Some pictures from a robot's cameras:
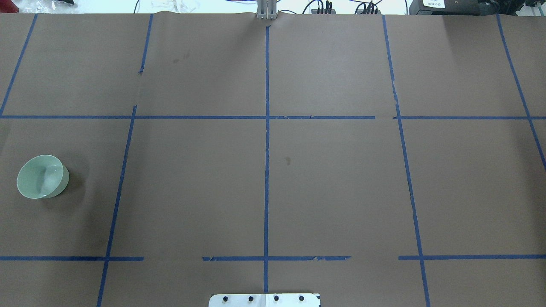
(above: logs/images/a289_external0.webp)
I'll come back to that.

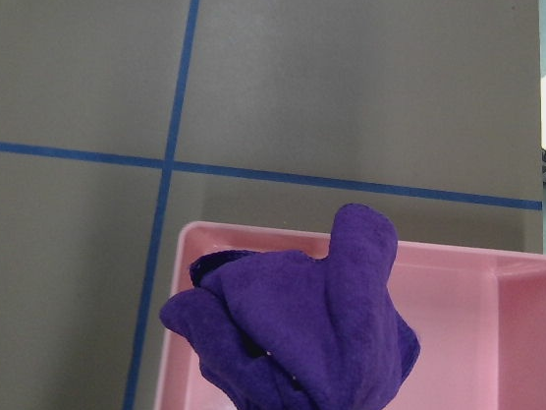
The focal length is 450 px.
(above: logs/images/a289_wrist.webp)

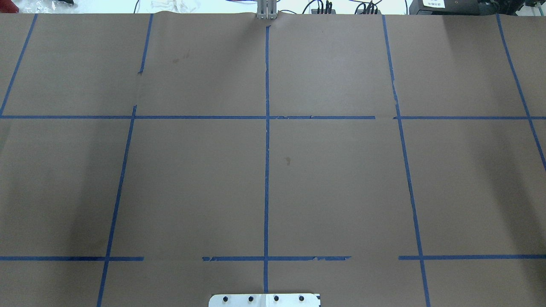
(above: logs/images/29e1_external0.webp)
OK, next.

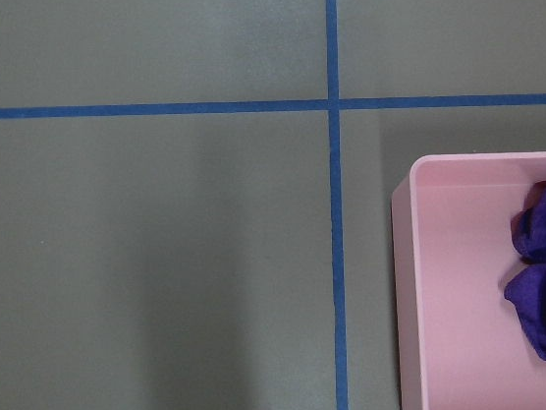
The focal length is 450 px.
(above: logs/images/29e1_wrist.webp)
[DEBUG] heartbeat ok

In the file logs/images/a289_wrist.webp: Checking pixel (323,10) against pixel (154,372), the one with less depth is pixel (154,372).
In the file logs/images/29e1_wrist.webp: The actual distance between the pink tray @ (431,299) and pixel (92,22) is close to 0.405 m.
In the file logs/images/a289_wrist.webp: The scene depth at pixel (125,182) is 0.469 m.
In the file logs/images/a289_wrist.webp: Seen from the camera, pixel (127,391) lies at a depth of 0.434 m.
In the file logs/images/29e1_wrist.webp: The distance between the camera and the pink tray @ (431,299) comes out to 0.397 m.
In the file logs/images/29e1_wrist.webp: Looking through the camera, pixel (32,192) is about 0.424 m away.
